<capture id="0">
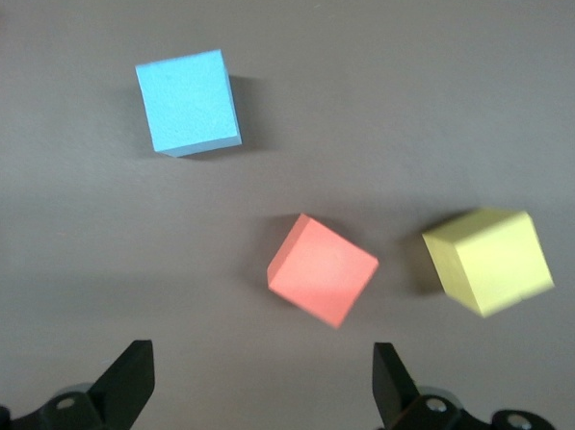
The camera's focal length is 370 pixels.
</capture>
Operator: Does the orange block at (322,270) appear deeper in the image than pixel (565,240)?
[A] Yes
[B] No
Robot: B
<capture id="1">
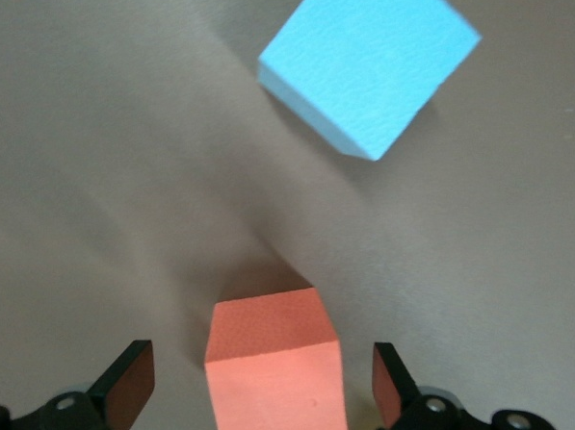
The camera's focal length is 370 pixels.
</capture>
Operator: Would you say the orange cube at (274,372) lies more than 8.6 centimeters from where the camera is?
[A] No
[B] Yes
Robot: B
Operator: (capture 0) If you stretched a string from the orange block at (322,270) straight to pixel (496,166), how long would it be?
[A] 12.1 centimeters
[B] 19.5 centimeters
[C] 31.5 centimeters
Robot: B
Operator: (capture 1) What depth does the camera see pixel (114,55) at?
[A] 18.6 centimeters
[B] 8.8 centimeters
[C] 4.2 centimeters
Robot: A
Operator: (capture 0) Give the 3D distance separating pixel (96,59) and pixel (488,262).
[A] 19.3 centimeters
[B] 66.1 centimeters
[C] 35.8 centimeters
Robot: C
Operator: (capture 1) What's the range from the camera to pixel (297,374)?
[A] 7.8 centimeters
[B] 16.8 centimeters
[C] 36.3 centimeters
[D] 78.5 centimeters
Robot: B
